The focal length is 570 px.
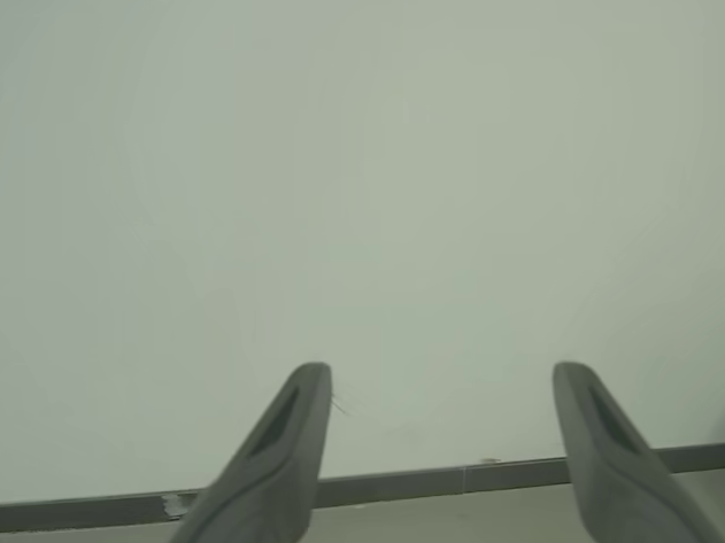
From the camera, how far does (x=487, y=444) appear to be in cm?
65.3

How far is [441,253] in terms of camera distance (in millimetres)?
524

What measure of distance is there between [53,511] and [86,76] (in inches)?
18.28

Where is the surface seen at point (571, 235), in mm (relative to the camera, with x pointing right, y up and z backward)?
(198, 33, -513)

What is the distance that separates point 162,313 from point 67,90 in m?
0.205

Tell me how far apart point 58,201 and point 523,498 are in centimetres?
56.3

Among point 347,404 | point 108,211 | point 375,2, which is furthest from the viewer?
point 347,404

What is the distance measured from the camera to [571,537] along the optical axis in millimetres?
584

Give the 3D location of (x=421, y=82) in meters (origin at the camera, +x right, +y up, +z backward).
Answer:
(0.047, 0.149, -0.449)

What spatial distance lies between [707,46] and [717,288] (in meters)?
0.251

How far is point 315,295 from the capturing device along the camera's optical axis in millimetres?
548

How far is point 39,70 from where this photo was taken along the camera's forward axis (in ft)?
1.481

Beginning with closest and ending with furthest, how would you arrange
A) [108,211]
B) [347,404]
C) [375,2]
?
[375,2], [108,211], [347,404]

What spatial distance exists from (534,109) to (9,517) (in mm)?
678

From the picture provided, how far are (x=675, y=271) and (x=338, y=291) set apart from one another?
13.37 inches

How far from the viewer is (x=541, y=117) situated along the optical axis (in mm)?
459

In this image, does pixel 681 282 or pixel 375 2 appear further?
pixel 681 282

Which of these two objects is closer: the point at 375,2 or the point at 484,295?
the point at 375,2

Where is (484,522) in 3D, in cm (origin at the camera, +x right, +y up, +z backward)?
(13.6, -28.7, -60.8)

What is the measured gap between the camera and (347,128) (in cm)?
46.9

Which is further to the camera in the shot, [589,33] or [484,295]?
[484,295]

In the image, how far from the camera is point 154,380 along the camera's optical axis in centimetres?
59.7

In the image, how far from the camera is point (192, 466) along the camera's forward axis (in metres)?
0.661
